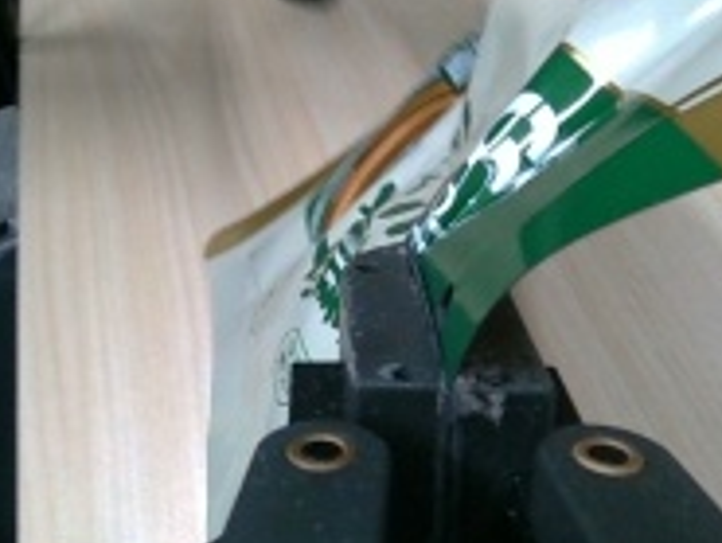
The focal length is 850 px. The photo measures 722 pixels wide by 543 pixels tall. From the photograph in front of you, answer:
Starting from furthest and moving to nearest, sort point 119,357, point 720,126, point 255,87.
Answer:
point 255,87 > point 119,357 > point 720,126

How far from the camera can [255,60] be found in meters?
0.298

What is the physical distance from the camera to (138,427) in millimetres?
216

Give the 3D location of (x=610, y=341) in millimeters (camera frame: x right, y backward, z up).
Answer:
(55, -190, -15)

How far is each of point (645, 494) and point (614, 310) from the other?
13.2 cm

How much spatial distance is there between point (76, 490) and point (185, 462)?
0.030 meters

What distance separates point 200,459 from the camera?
204 millimetres

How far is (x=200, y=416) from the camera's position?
0.212m

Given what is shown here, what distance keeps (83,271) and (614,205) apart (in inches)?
8.19

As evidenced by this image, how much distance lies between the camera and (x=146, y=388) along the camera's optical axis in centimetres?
22.3

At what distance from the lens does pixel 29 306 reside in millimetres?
256

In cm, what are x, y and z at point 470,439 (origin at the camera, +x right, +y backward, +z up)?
(1.0, -7.9, -1.5)

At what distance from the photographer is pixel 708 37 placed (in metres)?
0.077

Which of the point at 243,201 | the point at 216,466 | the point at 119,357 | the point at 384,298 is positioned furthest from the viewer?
the point at 243,201

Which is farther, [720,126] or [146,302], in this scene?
[146,302]

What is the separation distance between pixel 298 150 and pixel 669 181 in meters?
0.192

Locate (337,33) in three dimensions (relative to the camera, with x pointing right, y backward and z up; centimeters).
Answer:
(-0.8, -29.2, 8.3)

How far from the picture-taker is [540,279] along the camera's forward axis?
0.206 m

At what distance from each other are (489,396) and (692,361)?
0.117 m

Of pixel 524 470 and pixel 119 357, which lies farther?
pixel 119 357

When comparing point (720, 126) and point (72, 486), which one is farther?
point (72, 486)

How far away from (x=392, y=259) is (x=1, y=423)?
207mm

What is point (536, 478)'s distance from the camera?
73mm
